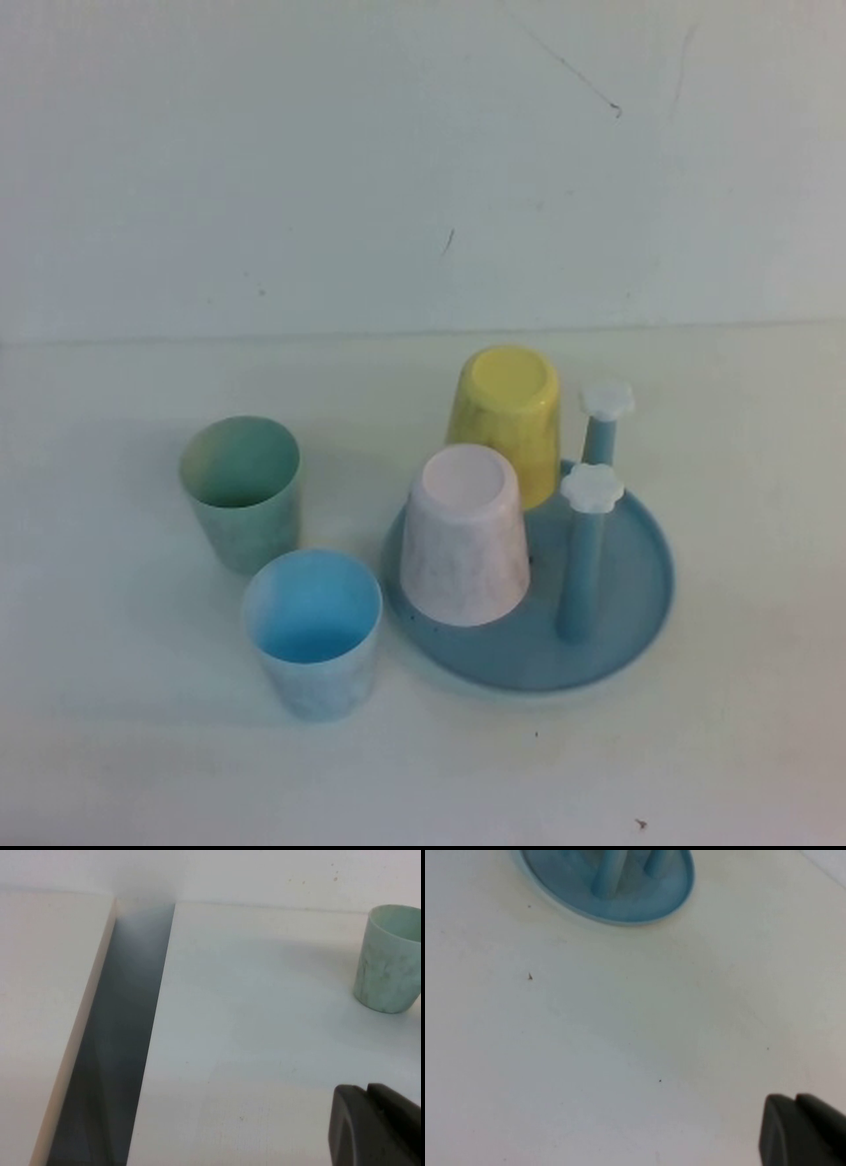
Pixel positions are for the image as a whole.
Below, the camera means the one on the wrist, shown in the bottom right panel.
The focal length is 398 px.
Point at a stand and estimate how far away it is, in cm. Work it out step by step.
Pixel: (622, 902)
Endpoints: (539, 887), (692, 887)
Span in the image = 692 - 539 = 153 px
Real span ≈ 16.6 cm
Depth = focal length * real span / span in the image = 398 * 16.6 / 153 = 43.2 cm
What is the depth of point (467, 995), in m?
0.31
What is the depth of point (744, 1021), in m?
0.39
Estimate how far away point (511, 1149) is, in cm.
27.8
